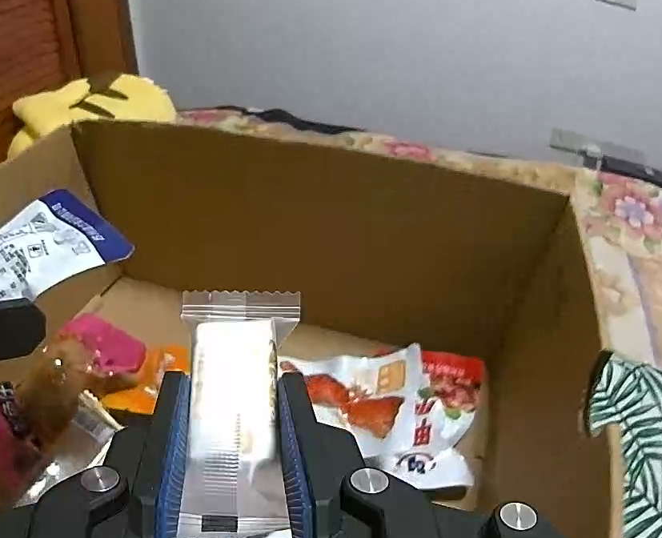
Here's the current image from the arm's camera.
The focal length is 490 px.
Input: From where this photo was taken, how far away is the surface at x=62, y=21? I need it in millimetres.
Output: ~891 millimetres
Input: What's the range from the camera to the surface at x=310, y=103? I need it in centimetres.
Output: ~197.5 centimetres
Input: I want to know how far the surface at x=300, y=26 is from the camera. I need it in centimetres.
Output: ~177.3 centimetres
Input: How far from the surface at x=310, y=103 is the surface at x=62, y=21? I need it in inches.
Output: ~47.5 inches
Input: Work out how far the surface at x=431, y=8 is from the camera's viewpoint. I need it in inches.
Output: ~63.4 inches
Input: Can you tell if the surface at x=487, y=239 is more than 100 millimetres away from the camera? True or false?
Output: True
